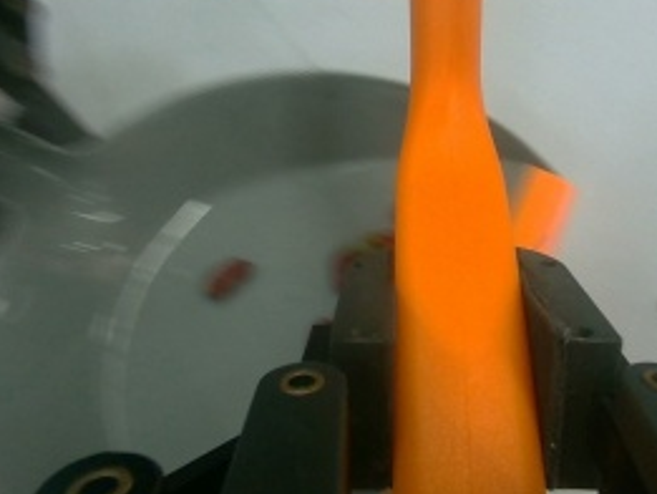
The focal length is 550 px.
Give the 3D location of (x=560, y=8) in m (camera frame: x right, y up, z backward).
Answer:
(0.108, 0.112, -0.246)

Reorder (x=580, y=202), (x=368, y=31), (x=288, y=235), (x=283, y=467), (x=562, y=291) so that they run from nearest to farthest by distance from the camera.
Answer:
(x=283, y=467) < (x=562, y=291) < (x=580, y=202) < (x=288, y=235) < (x=368, y=31)

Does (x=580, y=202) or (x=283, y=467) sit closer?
(x=283, y=467)

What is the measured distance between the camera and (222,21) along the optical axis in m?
0.297

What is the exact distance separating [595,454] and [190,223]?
7.06 inches

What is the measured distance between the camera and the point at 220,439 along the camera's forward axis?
0.169m

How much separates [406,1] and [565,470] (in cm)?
25.4

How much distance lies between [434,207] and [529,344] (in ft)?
0.102

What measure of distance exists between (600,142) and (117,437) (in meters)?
0.197

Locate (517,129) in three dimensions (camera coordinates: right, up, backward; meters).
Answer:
(0.075, 0.047, -0.211)

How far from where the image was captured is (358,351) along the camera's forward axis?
7.6cm

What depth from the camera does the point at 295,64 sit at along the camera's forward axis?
0.871 ft

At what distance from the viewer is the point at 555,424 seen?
7.3 centimetres

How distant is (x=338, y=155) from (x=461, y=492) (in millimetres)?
170

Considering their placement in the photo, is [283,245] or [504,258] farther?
[283,245]

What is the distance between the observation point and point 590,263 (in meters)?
0.172

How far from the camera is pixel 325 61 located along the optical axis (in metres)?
0.261

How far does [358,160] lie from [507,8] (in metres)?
0.112

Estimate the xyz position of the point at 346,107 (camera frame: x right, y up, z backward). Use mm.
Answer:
(8, 60, -238)

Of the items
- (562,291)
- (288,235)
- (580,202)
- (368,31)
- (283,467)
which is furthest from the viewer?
(368,31)

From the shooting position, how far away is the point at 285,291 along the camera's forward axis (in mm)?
194

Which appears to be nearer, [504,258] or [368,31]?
[504,258]

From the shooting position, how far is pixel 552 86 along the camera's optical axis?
0.721 feet
